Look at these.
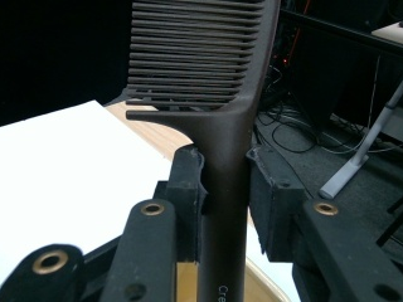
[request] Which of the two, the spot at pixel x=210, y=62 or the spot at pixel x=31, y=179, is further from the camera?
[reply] spot at pixel x=31, y=179
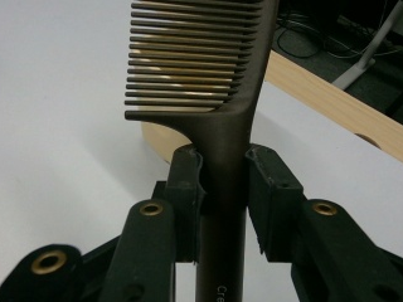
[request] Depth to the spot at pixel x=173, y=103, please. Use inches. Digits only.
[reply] 3.8
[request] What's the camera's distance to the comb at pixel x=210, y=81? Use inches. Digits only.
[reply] 3.8
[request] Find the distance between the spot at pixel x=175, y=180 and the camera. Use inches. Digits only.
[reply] 3.1
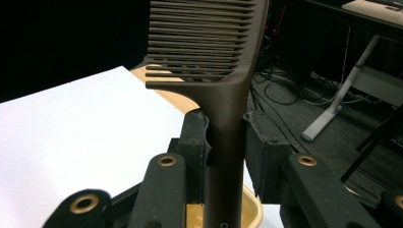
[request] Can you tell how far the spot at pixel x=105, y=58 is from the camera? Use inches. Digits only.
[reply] 34.6
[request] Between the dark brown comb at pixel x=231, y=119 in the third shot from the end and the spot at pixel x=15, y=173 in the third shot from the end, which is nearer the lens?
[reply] dark brown comb at pixel x=231, y=119 in the third shot from the end
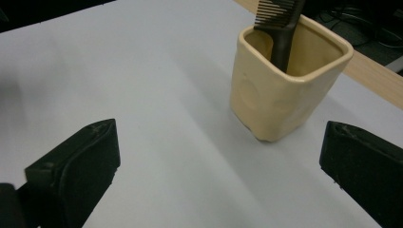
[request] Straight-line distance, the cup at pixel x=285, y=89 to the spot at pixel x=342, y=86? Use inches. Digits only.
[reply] 7.4
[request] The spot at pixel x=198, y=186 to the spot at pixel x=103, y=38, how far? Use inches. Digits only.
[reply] 12.6
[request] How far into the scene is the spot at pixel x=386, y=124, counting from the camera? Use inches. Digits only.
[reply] 10.2
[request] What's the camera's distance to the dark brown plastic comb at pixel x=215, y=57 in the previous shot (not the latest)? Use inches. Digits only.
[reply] 3.8
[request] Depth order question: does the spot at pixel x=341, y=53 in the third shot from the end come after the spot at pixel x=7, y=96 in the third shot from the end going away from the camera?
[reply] yep
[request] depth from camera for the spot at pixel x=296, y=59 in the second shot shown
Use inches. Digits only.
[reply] 60.8
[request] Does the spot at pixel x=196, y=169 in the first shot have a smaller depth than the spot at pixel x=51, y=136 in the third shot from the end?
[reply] yep
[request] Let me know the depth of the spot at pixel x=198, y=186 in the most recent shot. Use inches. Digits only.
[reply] 8.7
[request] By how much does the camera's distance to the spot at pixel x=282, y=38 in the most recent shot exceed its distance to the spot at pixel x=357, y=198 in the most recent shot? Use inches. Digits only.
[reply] 5.2
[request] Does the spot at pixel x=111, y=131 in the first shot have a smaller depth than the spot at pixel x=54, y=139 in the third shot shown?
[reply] nope
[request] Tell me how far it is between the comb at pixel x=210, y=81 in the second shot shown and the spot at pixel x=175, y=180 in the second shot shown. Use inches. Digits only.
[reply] 1.6
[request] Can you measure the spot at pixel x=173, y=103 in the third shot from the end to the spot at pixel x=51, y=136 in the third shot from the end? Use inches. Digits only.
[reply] 9.2
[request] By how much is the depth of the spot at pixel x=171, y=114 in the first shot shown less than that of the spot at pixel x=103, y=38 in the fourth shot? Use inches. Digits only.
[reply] 11.2
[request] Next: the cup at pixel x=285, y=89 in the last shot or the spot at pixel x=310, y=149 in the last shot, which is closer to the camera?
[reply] cup at pixel x=285, y=89 in the last shot
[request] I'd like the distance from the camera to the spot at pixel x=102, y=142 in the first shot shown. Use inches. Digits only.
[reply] 16.2
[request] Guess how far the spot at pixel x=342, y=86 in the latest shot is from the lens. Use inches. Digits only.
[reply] 11.7
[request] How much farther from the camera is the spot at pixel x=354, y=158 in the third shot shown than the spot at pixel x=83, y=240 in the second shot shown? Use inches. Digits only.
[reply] 40.5
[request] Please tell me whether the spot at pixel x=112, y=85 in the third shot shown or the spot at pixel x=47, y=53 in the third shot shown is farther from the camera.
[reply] spot at pixel x=47, y=53 in the third shot shown
